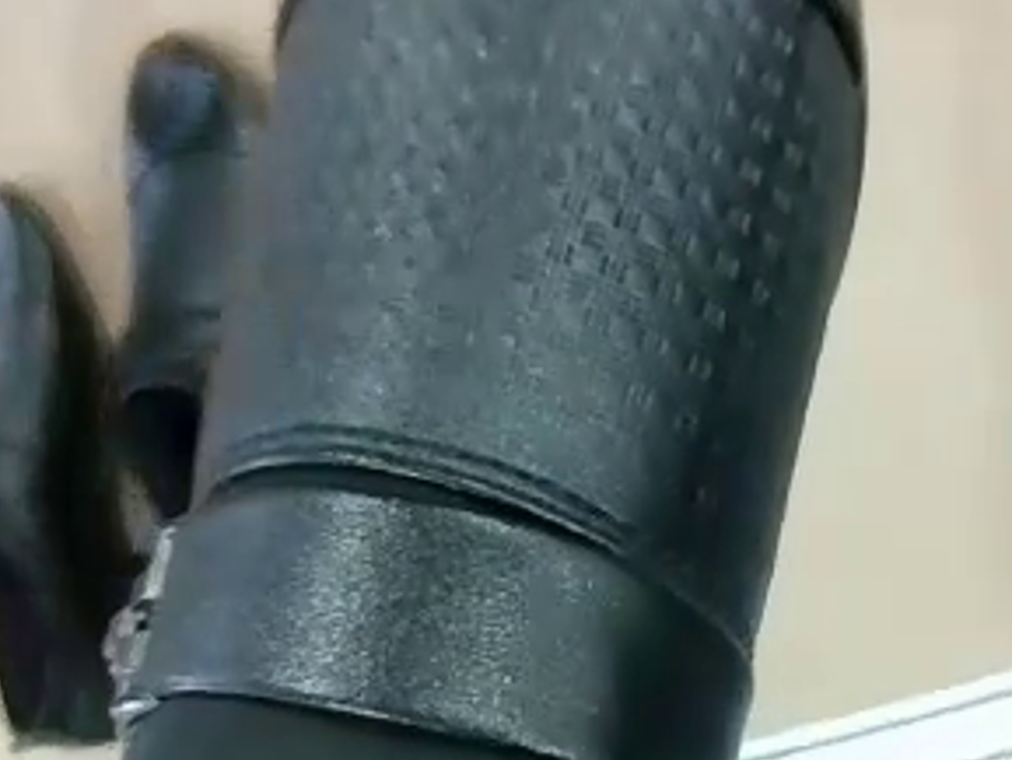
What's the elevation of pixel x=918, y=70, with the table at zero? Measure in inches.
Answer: 0.0
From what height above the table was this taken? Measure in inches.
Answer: 17.8
